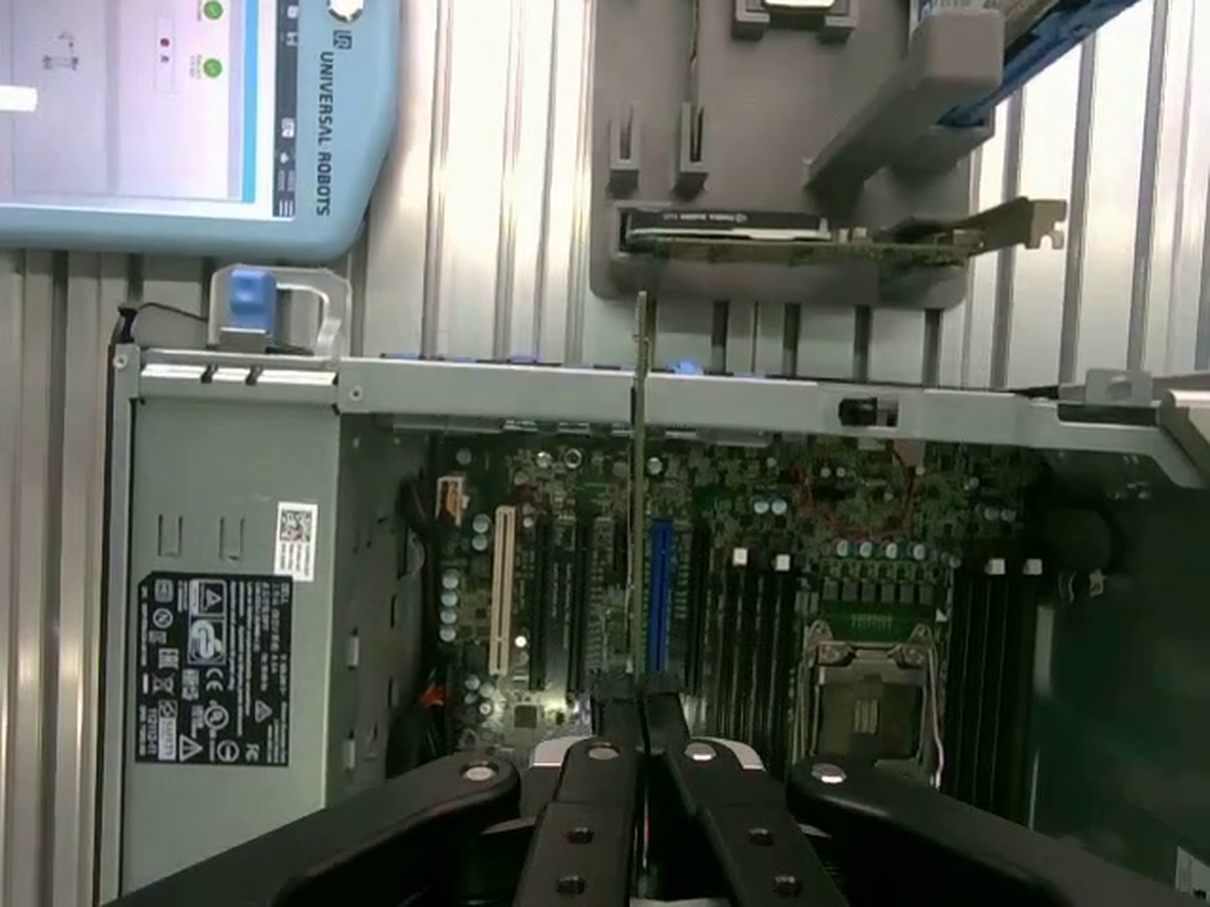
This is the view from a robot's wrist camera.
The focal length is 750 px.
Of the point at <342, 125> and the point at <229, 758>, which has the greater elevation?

The point at <229, 758>

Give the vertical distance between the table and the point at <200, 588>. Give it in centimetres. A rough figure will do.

About 17 centimetres

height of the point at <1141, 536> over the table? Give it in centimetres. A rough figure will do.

About 9 centimetres

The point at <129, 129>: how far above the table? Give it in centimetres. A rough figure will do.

About 3 centimetres

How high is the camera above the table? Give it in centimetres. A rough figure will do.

About 41 centimetres

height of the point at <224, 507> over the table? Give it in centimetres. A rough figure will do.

About 17 centimetres

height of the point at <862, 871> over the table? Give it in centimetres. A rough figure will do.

About 32 centimetres

